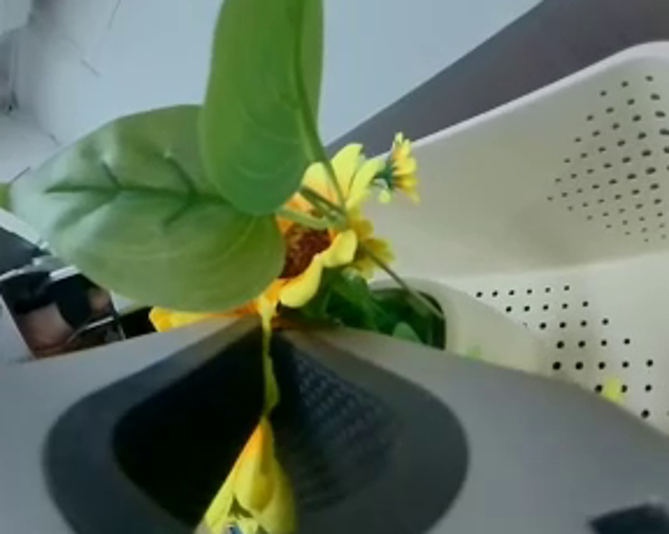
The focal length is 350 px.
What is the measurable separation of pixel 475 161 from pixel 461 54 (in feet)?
5.51

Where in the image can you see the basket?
[637, 228]

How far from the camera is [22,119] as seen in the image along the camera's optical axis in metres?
2.97

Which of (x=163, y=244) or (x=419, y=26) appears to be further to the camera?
(x=419, y=26)

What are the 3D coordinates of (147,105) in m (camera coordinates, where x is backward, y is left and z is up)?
(-2.347, 1.513, 1.235)

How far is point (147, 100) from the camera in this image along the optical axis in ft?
7.57

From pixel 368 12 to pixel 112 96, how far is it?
2.34m

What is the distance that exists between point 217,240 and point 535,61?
514 millimetres

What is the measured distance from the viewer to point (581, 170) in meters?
0.19

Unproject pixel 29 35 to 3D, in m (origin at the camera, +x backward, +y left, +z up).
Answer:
(-2.012, 2.900, 1.971)

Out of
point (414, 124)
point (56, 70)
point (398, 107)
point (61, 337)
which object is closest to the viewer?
point (61, 337)

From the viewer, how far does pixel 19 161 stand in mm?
2973

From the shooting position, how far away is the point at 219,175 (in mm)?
92

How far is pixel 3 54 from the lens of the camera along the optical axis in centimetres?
210.6

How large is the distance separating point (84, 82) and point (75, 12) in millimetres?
712

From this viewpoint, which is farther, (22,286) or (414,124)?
(414,124)

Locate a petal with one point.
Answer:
(261, 486)

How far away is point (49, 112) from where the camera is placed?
9.346 ft

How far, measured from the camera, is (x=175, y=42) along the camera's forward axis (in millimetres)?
1804

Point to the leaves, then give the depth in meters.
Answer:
(219,161), 0.090 meters
